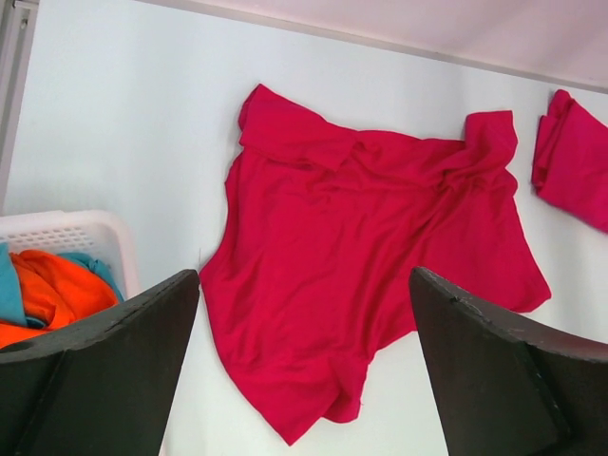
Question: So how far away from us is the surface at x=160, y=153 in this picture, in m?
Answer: 0.524 m

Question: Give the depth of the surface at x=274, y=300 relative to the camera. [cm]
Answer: 51.9 cm

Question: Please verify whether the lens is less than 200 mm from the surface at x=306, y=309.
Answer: nope

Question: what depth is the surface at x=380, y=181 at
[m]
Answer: 0.595 m

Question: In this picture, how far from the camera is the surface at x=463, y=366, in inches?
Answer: 3.9 in

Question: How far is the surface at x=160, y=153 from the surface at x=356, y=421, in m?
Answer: 0.471 m

